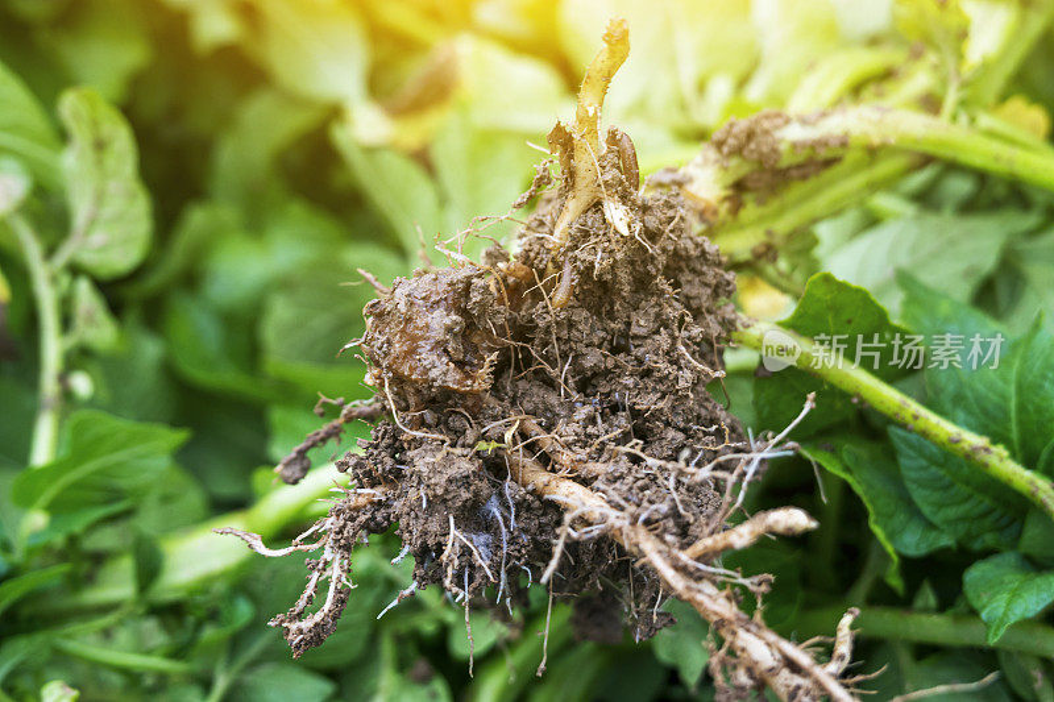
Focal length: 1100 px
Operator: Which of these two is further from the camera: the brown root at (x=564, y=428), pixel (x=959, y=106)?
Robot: pixel (x=959, y=106)
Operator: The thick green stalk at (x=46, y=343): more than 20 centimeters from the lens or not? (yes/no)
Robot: yes
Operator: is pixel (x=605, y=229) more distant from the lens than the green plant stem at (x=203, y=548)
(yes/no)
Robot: no
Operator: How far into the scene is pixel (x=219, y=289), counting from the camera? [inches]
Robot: 18.5
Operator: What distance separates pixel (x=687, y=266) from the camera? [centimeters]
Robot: 28.2
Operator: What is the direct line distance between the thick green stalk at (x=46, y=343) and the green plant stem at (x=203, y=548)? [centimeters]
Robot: 10.8
